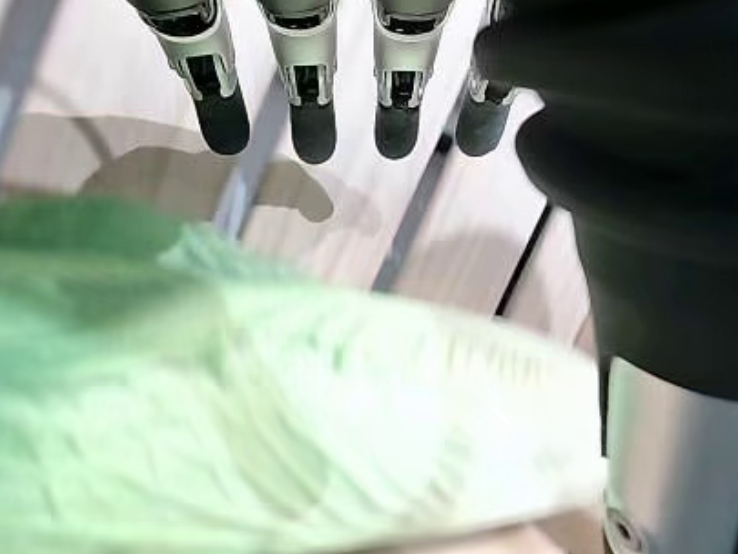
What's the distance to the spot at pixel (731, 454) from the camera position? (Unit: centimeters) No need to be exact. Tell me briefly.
The camera is separated from the spot at pixel (731, 454) by 8 centimeters.
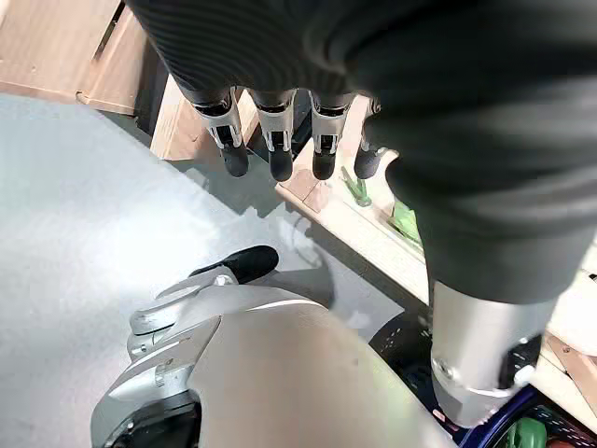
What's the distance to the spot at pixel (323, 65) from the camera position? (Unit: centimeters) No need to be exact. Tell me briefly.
The camera is separated from the spot at pixel (323, 65) by 7 centimeters.
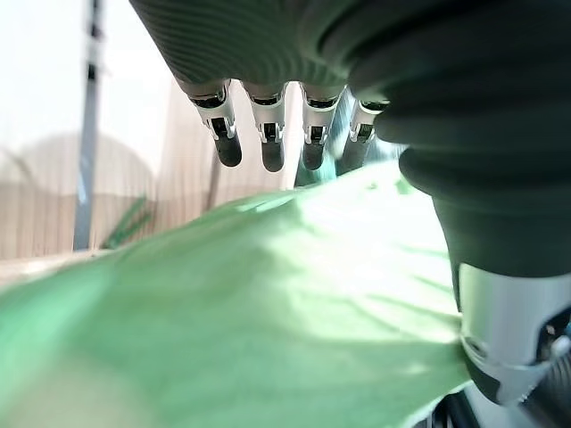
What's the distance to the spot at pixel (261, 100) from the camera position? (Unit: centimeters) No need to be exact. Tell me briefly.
The camera is separated from the spot at pixel (261, 100) by 13 centimeters.
